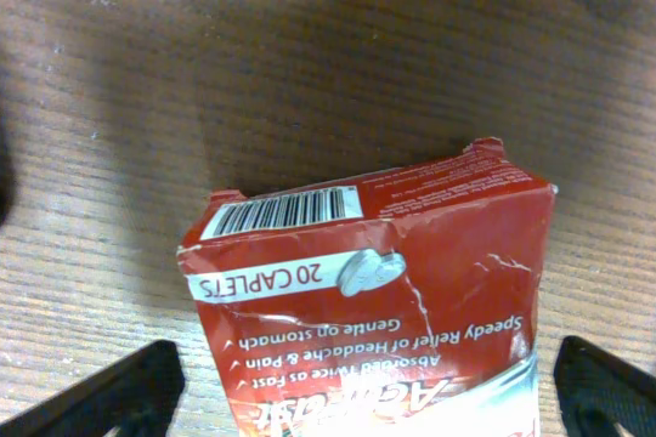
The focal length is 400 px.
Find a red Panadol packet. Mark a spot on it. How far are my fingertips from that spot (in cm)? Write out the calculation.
Where the fingertips would meet: pixel (354, 358), depth: about 9.5 cm
Red Panadol packet: pixel (362, 274), depth: about 7.1 cm
Ahead = object depth - fingertip depth = 7.1 - 9.5 = -2.4 cm
Right of the fingertips: about 0.2 cm
Down from the fingertips: about -2.4 cm
Total distance = sqrt(ahead^2 + right^2 + down^2) = sqrt((-2.4)^2 + 0.2^2 + (-2.4)^2) = 3.4 cm
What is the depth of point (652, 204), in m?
0.112
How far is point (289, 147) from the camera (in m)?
0.098
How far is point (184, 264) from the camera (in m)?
0.070
